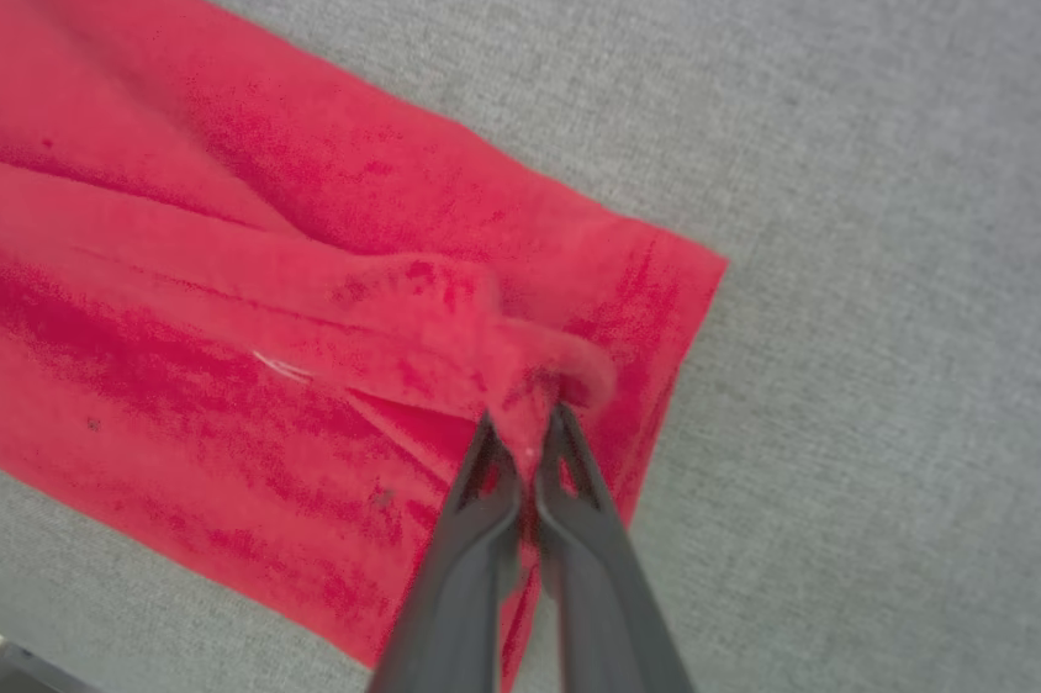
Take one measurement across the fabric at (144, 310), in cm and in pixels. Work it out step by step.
Real span ≈ 13.2 cm
Edge pixels: (52, 495), (280, 40)
Apparent span = √((280 − 52)² + (495 − 40)²) = 509 px
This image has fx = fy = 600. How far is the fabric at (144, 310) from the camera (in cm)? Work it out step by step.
Depth = focal length × real span ÷ apparent span = 600 × 13.2 ÷ 509 = 15.6 cm
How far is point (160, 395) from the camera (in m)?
0.152
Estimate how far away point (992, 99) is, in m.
0.142
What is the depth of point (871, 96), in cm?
14.2
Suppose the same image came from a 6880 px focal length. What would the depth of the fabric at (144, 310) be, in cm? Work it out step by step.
Depth = focal length × real span ÷ apparent span = 6880 × 13.2 ÷ 509 = 178.4 cm
